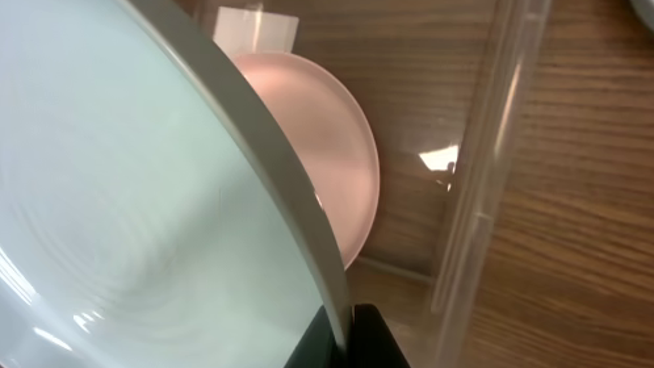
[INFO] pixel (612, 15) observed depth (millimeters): 272
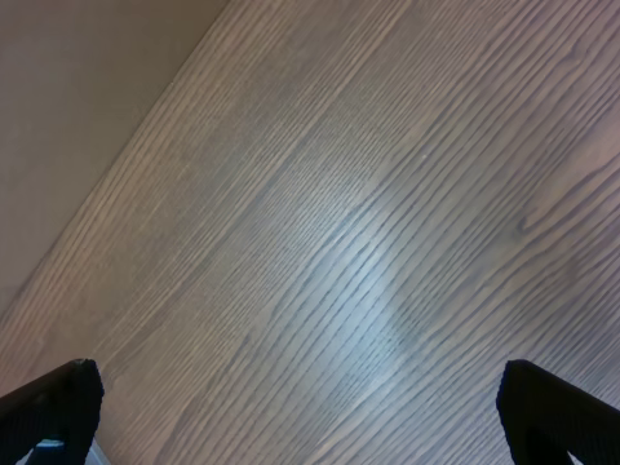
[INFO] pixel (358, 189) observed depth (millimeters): 403
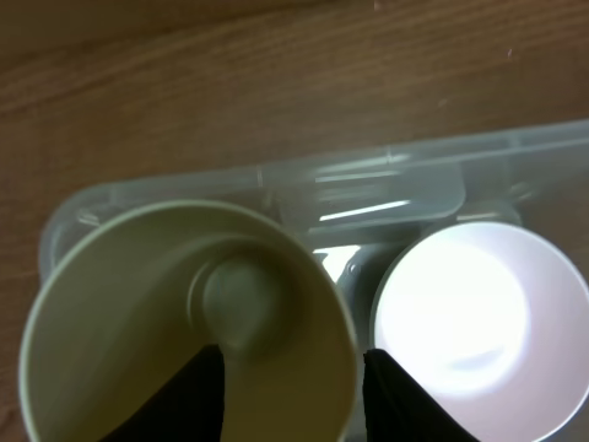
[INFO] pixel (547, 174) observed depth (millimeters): 195
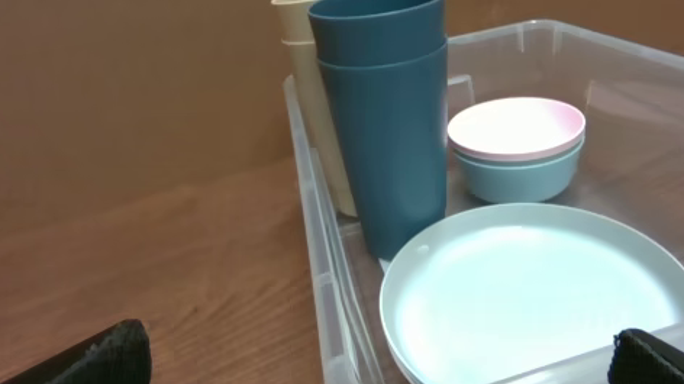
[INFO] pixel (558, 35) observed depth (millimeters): 433
